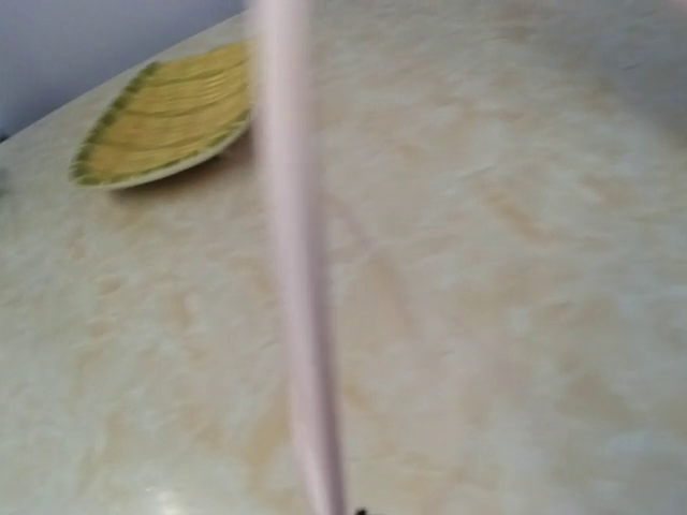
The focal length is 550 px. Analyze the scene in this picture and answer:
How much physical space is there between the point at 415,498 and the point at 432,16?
41.7cm

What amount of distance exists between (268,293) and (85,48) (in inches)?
21.28

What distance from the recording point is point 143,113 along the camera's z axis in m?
0.465

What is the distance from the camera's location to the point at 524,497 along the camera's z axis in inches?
7.65

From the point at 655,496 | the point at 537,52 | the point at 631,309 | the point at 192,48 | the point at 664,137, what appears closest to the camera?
the point at 655,496

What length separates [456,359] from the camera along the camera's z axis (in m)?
0.242

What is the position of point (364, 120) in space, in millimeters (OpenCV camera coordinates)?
(19, -99, 386)

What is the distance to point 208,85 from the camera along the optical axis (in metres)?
0.463

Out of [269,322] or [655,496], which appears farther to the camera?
[269,322]

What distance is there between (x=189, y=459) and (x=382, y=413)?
0.094m

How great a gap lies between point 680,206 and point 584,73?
139 millimetres

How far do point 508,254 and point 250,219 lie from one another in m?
0.164

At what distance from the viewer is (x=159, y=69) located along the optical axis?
0.506 meters

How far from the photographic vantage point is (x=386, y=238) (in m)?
0.304

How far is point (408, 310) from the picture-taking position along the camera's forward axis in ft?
0.879

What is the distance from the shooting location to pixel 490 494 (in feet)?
0.653

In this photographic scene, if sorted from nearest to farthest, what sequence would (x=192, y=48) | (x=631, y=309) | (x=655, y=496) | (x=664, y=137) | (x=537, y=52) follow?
1. (x=655, y=496)
2. (x=631, y=309)
3. (x=664, y=137)
4. (x=537, y=52)
5. (x=192, y=48)

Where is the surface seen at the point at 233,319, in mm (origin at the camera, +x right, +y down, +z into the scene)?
(-58, 34, 297)

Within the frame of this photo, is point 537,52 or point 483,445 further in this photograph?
point 537,52

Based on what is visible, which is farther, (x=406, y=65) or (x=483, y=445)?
(x=406, y=65)

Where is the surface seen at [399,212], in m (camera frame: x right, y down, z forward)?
(0.036, -0.026, 0.314)

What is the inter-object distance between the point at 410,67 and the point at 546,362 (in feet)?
0.906

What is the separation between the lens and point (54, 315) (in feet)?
1.132
